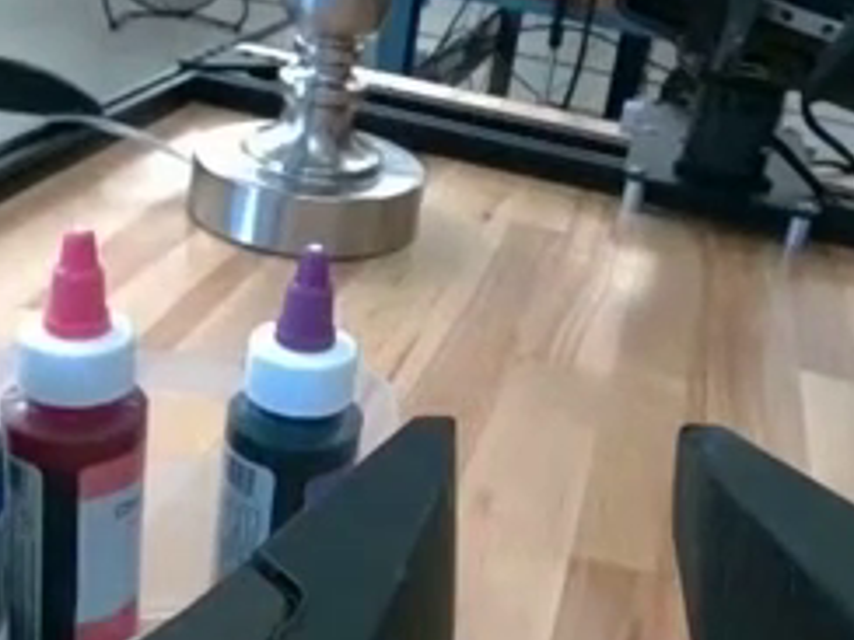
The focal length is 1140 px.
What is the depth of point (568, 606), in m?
0.369
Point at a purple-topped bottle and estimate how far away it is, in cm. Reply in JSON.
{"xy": [292, 414], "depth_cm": 27.5}
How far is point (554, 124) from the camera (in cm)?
84.2
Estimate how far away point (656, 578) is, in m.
0.391
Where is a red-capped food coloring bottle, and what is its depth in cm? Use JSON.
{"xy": [75, 407], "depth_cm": 26.2}
